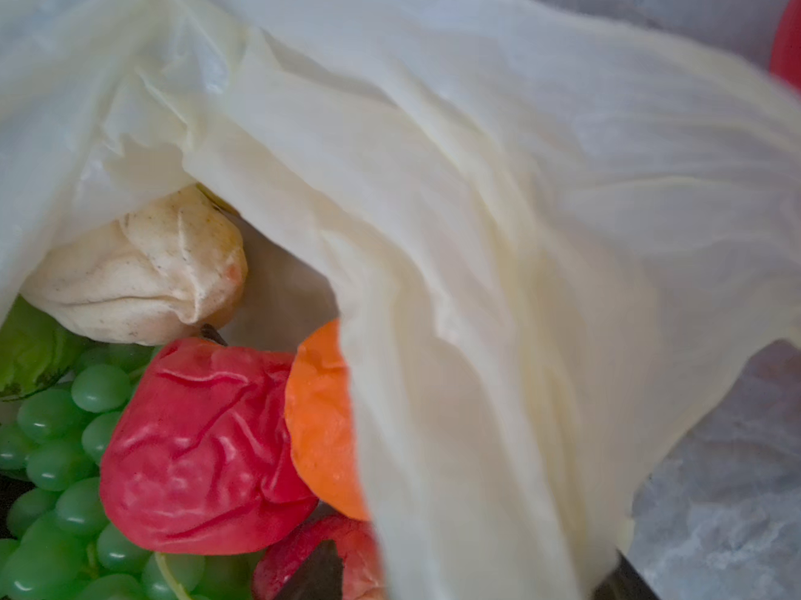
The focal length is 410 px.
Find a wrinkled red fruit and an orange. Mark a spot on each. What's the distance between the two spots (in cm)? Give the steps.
Wrinkled red fruit: at (201, 488), depth: about 12.0 cm
Orange: at (318, 412), depth: about 11.9 cm
Offset across the image: about 4.0 cm
Depth offset = 12.0 - 11.9 = 0.1 cm
Straight-line distance = sqrt(offset across the image^2 + depth offset^2) = sqrt(4.0^2 + 0.1^2) = 4.0 cm
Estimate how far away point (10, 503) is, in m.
0.153
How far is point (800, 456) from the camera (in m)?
0.160
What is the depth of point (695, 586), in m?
0.160
